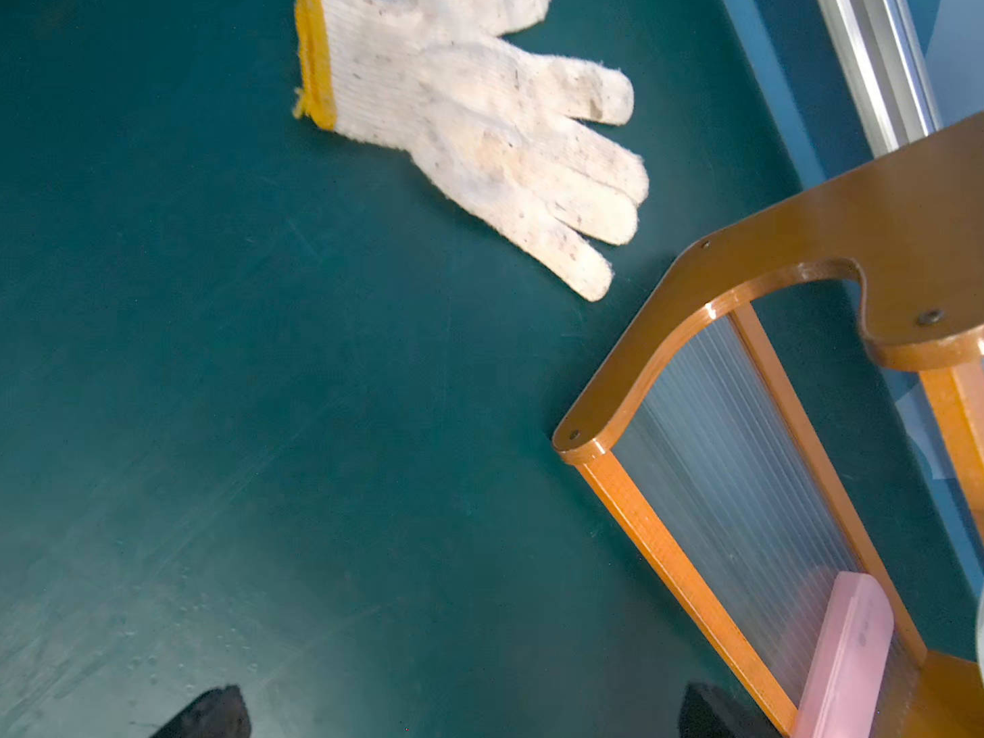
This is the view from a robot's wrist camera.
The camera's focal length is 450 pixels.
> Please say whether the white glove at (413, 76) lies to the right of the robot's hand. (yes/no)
No
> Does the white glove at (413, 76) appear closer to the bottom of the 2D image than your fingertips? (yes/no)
No.
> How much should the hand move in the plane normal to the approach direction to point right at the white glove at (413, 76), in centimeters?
It's 2.5 cm left and 13.3 cm up in the gripper's frame.
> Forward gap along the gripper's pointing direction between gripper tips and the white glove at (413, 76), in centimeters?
20.2 cm from the fingertips.
